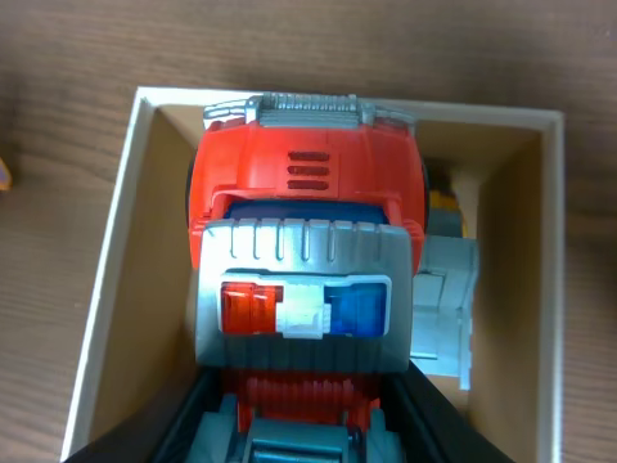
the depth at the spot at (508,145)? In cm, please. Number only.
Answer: 19.7
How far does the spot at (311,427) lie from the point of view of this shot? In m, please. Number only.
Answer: 0.080
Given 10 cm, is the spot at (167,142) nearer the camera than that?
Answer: No
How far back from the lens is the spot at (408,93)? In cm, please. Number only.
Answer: 28.8
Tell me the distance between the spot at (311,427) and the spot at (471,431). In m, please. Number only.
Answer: 0.030
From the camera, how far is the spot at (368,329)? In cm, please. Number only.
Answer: 8.1
